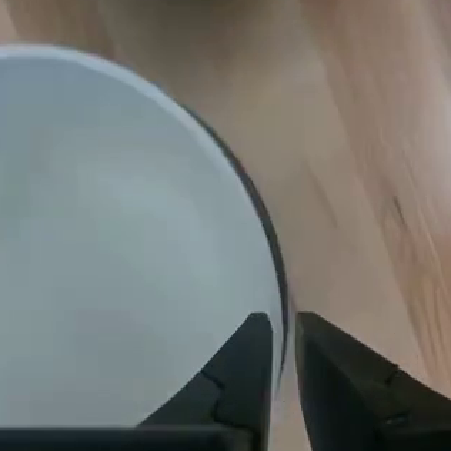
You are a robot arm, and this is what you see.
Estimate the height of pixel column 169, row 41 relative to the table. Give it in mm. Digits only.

0

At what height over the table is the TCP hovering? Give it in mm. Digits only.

96

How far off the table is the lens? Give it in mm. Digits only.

204

